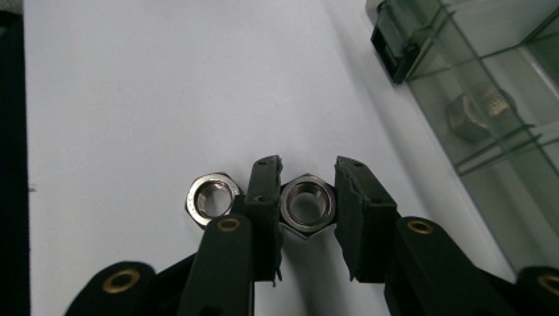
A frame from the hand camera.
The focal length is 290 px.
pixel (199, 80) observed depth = 138 millimeters
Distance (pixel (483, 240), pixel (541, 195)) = 35 millimeters
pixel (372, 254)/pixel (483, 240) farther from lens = Pixel (483, 240)
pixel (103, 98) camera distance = 136 millimeters
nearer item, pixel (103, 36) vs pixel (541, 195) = Pixel (541, 195)
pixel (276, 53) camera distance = 143 millimeters
